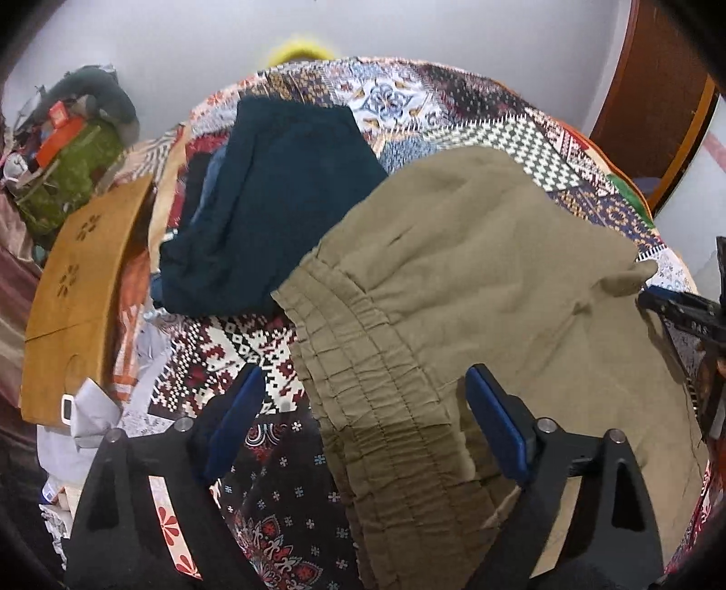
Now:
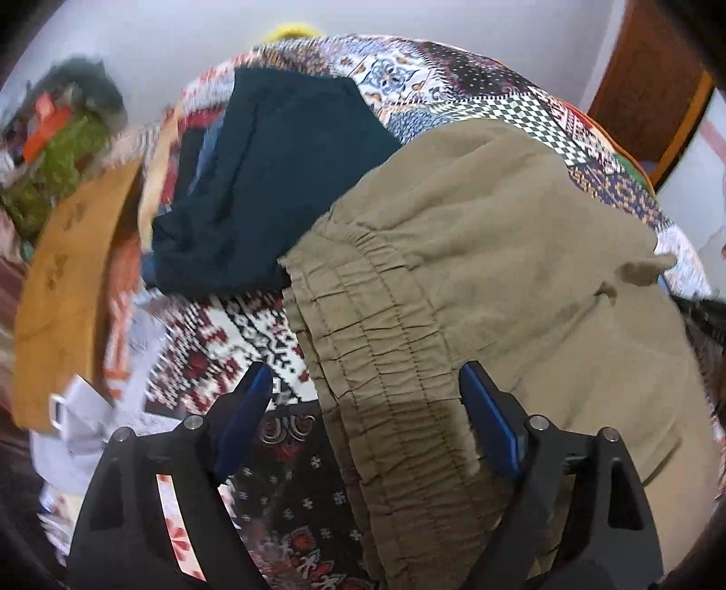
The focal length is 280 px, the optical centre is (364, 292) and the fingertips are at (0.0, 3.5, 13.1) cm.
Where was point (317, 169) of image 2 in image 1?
[309, 203]
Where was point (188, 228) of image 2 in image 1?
[192, 254]
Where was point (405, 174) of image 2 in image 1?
[384, 212]
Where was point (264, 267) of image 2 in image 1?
[258, 293]
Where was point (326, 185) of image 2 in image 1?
[317, 218]
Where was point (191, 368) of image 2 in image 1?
[191, 378]
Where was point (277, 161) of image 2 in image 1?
[273, 194]
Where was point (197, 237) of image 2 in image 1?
[199, 263]
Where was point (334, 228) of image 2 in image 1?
[321, 268]
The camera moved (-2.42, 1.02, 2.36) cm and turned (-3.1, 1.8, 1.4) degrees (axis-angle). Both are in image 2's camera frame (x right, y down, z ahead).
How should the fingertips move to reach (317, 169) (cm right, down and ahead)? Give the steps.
Match in image 1: (309, 203)
Lens distortion: small
With the camera's turn undone = (309, 203) rotated by (3.1, -1.8, -1.4) degrees = (296, 187)
Disparity in x = 296 − 317 = -21 px
Pixels from centre = 296 − 364 = -68 px
Depth = (focal length × move right − pixels from centre × move ahead) ÷ disparity = (280 × (-2.42) − (-68) × 2.36) ÷ (-21) = (-677.6 − (-160.48)) ÷ (-21) = -517.12 ÷ (-21) = 24.6 cm
Right of the camera ≈ -4.5 cm
Down from the camera ≈ -11.8 cm
Offset = (right, down, depth) − fingertips = (-4.5, -11.8, 24.6) − (0.0, 3.5, 13.1) = (-4.5, -15.3, 11.5) cm
Between the fingers? no
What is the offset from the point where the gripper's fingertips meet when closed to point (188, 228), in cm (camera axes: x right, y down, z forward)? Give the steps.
Match in image 1: (192, 254)
Lens distortion: too large to triangulate
Estimated depth ≈ 19.2 cm
Right of the camera ≈ -14.4 cm
Down from the camera ≈ -5.3 cm
Offset = (right, down, depth) − fingertips = (-14.4, -5.3, 19.2) − (0.0, 3.5, 13.1) = (-14.4, -8.8, 6.1) cm
Between the fingers? no
